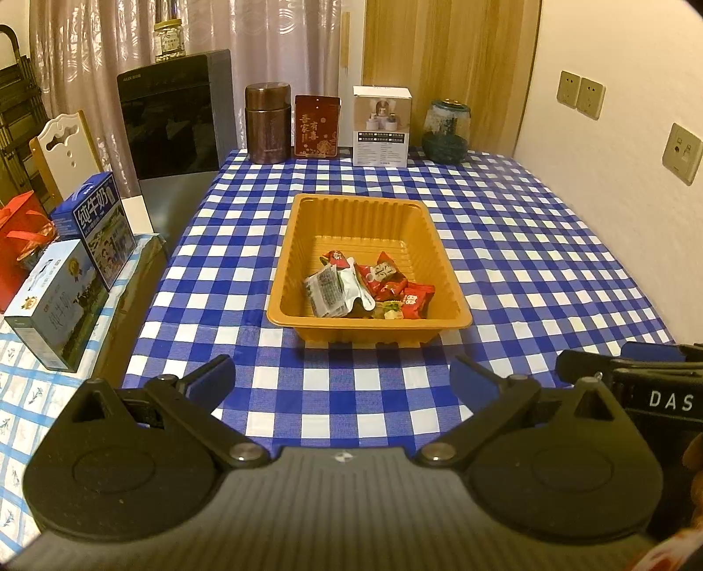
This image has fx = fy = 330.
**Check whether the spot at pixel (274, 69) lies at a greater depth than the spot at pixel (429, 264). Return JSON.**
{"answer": true}

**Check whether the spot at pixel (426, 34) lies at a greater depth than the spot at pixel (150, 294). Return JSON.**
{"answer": false}

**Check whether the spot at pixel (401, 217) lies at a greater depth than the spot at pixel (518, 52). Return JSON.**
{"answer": false}

